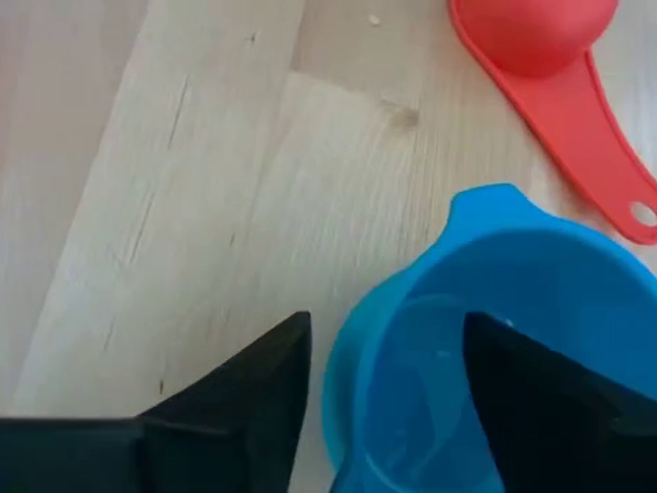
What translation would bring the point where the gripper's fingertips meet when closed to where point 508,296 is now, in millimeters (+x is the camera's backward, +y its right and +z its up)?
(-16, 38, 6)

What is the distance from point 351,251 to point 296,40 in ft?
0.251

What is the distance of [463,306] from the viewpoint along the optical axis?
0.132 m

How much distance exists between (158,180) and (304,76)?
61mm

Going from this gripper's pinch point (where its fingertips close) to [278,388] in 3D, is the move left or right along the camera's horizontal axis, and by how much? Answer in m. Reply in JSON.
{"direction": "left", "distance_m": 0.022}

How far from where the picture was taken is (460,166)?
0.161 meters

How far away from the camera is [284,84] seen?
0.151 metres

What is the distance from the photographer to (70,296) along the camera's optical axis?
127 mm

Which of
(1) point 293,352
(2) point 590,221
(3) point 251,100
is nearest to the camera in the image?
(1) point 293,352

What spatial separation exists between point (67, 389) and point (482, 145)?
0.157 m

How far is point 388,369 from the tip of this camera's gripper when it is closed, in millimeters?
24

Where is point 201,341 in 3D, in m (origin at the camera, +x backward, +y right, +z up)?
(-0.132, -0.037, -0.028)

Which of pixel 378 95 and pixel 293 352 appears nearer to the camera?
pixel 293 352

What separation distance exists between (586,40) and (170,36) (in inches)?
5.82

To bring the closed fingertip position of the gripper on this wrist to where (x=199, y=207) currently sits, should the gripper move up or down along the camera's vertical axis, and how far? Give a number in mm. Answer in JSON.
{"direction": "up", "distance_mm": 32}

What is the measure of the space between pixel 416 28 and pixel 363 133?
5.1 centimetres

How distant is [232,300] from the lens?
0.445 feet

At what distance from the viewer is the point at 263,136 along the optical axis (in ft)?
0.481

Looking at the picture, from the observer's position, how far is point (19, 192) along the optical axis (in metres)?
0.129

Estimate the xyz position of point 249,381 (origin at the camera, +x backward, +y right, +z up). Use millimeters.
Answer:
(-69, -12, -21)

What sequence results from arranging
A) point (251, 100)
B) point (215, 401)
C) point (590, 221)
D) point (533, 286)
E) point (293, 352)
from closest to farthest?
point (215, 401) < point (293, 352) < point (533, 286) < point (251, 100) < point (590, 221)

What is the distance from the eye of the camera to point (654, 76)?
0.628 ft

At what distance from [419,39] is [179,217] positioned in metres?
0.110

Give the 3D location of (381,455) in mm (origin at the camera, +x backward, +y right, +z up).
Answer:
(-123, 15, -59)

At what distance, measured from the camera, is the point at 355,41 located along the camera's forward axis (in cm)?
16.0

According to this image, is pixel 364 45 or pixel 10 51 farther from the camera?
pixel 364 45

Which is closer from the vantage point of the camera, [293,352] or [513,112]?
[293,352]
